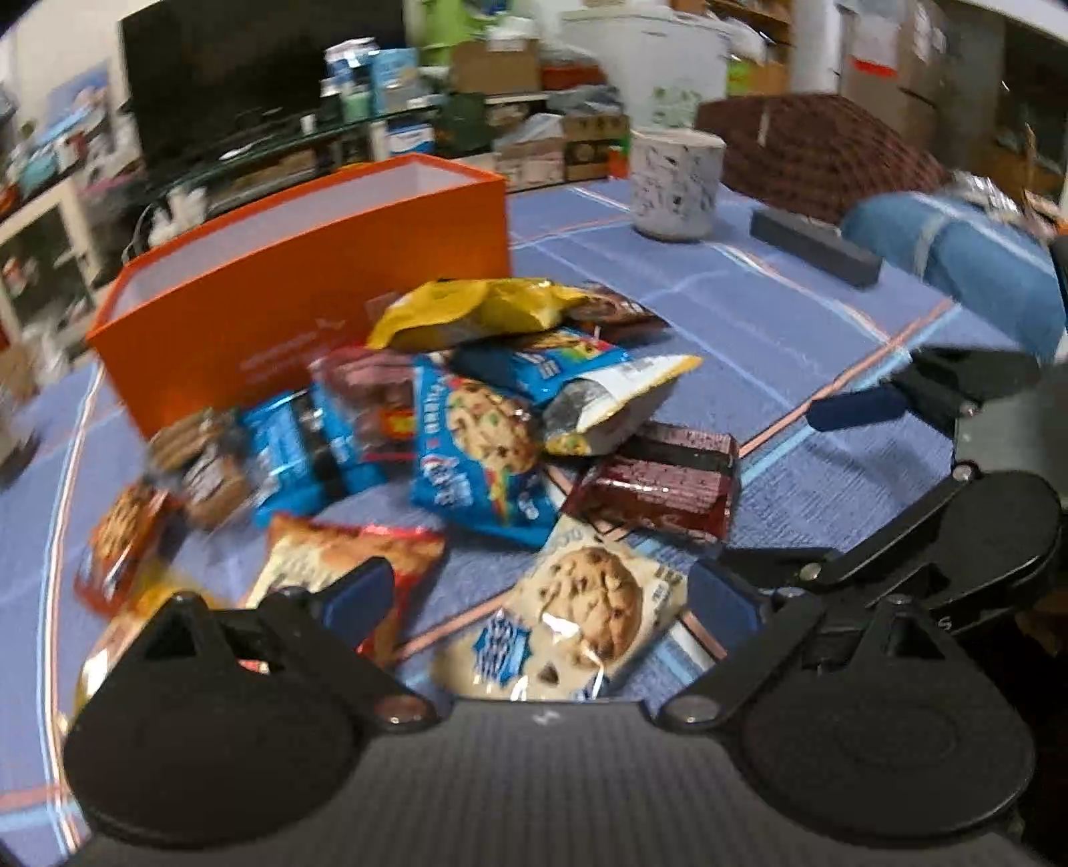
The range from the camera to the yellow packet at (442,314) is two hundred thirty-nine millimetres.
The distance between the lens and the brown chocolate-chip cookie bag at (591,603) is one hundred sixty-nine millimetres.
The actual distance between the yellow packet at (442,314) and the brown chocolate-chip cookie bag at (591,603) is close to one hundred fifty-five millimetres.
